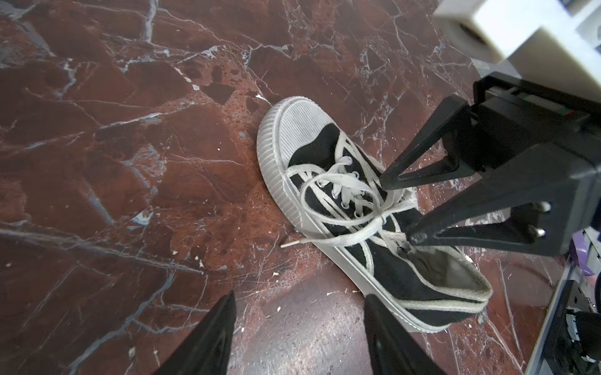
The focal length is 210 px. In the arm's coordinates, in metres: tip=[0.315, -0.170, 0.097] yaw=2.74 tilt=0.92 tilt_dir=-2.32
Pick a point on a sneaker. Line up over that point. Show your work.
Sneaker: at (320, 173)
Going straight down, the gripper lands at: (251, 294)
Error right in the picture ≈ 0.045 m
Error up in the picture ≈ 0.091 m
Picture right, in the arm's axes = (cos(yaw), sin(yaw)) = (cos(2.74), sin(2.74)) = (-0.920, 0.391)
Picture up, in the arm's axes = (-sin(yaw), cos(yaw)) = (-0.391, -0.920)
Move = error right × picture right + error up × picture up = 0.045 × (-0.920, 0.391) + 0.091 × (-0.391, -0.920) = (-0.077, -0.066) m
New position = tip + move = (0.315, -0.170) + (-0.077, -0.066) = (0.238, -0.236) m
Distance to move = √((-0.077)² + (-0.066)²) = 0.101 m
Already lined up (within 0.02 m)? 0.101 ≥ 0.02, so no
